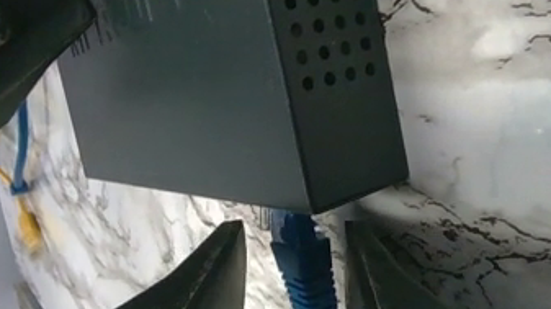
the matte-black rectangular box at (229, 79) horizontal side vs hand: left
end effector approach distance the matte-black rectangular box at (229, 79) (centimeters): 1.4
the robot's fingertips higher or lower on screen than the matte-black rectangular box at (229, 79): lower
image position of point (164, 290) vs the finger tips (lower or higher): lower
